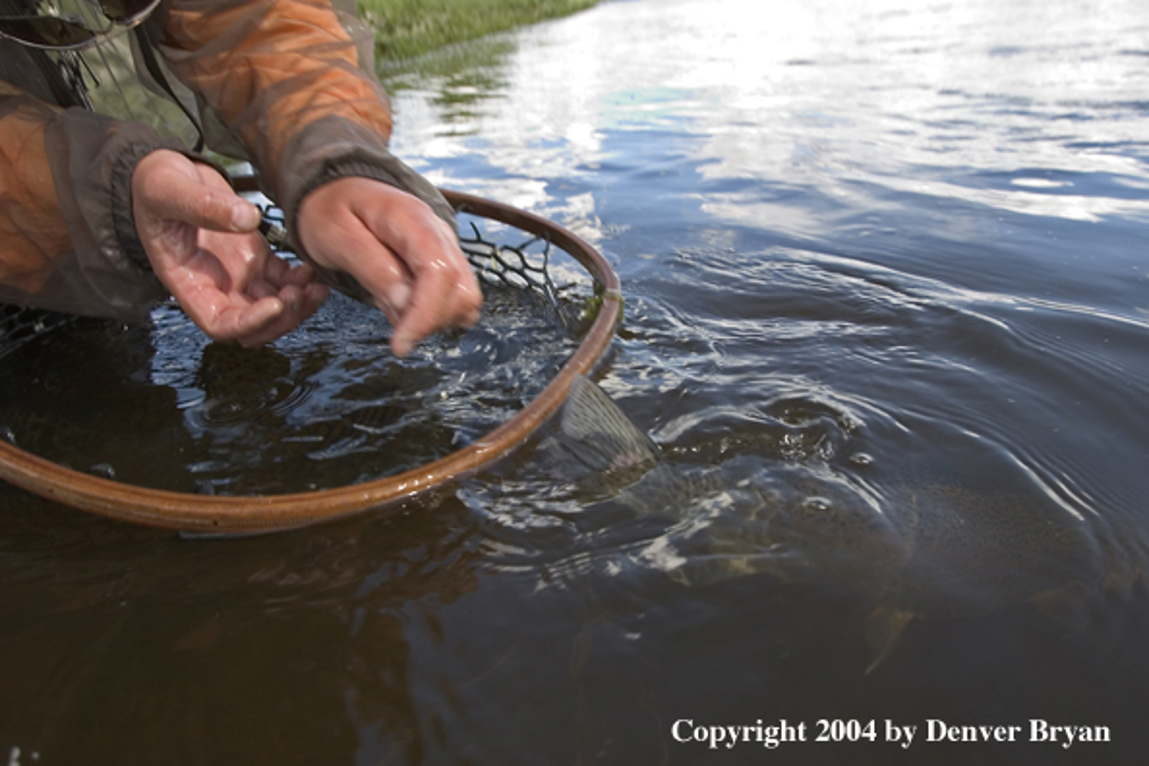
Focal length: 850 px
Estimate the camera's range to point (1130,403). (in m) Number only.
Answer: 0.782
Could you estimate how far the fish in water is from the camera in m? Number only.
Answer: 0.644
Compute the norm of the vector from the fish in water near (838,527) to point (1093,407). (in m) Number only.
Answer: 0.324
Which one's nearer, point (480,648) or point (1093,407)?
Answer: point (480,648)
